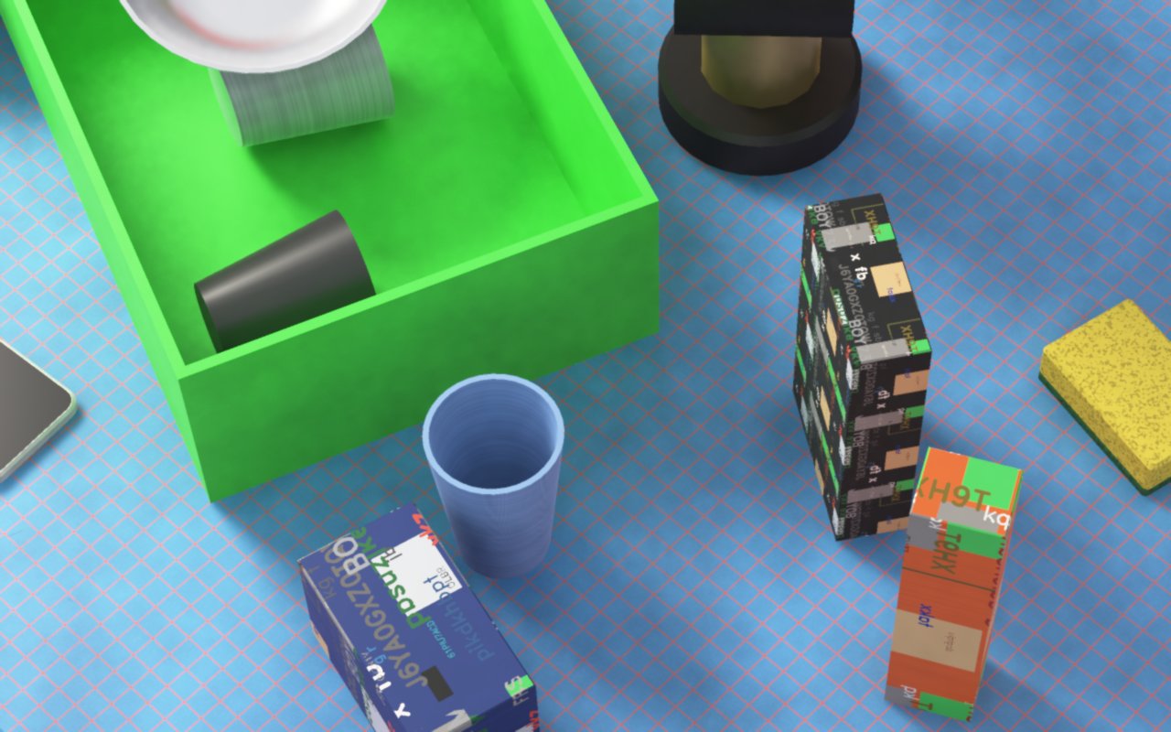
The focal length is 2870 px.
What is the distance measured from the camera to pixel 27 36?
1.542 m

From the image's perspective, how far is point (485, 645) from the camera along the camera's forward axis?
1.376m

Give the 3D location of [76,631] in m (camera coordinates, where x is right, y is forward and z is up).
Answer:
(-0.261, 1.472, -0.136)

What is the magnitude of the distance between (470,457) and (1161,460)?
0.356m

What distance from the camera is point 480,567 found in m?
1.476

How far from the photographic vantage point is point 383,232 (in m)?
1.603

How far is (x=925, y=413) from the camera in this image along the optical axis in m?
1.532

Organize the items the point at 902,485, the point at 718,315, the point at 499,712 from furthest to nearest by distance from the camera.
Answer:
the point at 718,315
the point at 902,485
the point at 499,712

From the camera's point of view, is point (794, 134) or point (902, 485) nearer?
point (902, 485)

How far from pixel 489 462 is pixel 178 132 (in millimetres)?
308

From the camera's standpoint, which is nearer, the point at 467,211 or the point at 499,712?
the point at 499,712

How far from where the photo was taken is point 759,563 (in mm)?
1484

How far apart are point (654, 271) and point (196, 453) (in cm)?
25.8

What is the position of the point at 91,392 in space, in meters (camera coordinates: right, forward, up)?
(-0.268, 1.553, -0.014)

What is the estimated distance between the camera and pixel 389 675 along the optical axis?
1.368m

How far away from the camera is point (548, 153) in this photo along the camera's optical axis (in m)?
1.630

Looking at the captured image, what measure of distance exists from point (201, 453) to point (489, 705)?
0.222 m
